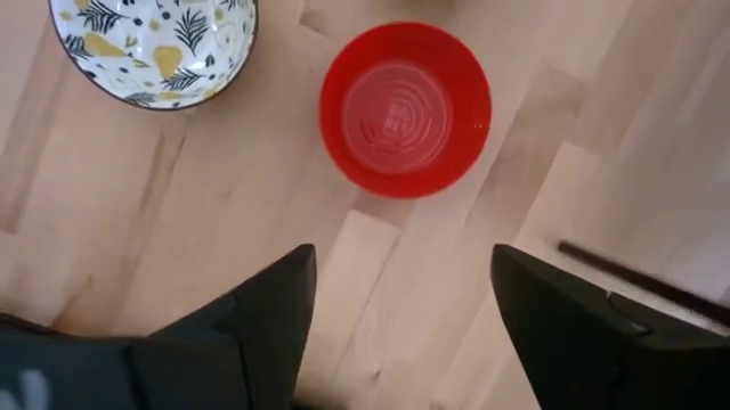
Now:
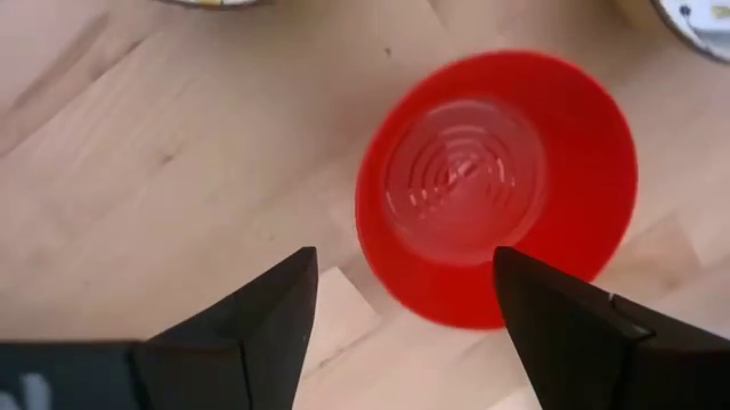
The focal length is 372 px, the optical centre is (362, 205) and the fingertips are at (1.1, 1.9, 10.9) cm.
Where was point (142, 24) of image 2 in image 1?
[180, 130]
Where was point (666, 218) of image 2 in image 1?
[542, 65]
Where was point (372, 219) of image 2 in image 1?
[356, 169]
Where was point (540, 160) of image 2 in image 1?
[429, 80]
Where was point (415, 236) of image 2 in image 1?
[388, 165]
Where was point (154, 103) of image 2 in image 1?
[206, 168]
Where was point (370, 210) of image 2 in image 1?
[352, 165]
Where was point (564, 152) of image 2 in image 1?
[435, 67]
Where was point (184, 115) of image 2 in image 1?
[224, 166]
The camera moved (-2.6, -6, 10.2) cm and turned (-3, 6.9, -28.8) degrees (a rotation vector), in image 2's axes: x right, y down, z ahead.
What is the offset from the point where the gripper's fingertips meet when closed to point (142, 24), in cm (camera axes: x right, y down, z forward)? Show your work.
Match in image 1: (180, 130)
Lens distortion: small
With the camera's turn undone = (180, 130) rotated by (3, -6.9, 28.8) degrees = (189, 8)
Shift in x = 189 − 142 = 47 px
Pixels from centre = 189 − 362 = -173 px
Depth = (focal length × move right − pixels from centre × move ahead) ÷ shift = (372 × (-2.6) − (-173) × 10.2) ÷ 47 = (-967.2 − (-1764.6)) ÷ 47 = 797.4 ÷ 47 = 17.0 cm
Right of the camera ≈ -10.2 cm
Down from the camera ≈ -8.4 cm
From the fingertips = (right, down, depth) − fingertips = (-10.2, -8.4, 17.0) − (1.1, 1.9, 10.9) = (-11.3, -10.3, 6.1) cm
Would the fingertips close on that exact spot? no
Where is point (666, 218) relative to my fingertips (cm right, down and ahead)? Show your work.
Match in image 1: (542, 65)
Lens distortion: small
With the camera's turn undone = (542, 65) rotated by (3, -6.9, 28.8) degrees = (540, 142)
Shift in x = 540 − 666 = -126 px
Pixels from centre = 540 − 362 = 178 px
Depth = (focal length × move right − pixels from centre × move ahead) ÷ shift = (372 × (-2.6) − 178 × 10.2) ÷ (-126) = (-967.2 − 1815.6) ÷ (-126) = -2782.8 ÷ (-126) = 22.1 cm
Right of the camera ≈ 18.4 cm
Down from the camera ≈ 0.7 cm
From the fingertips = (right, down, depth) − fingertips = (18.4, 0.7, 22.1) − (1.1, 1.9, 10.9) = (17.3, -1.2, 11.2) cm
Would the fingertips close on that exact spot? no
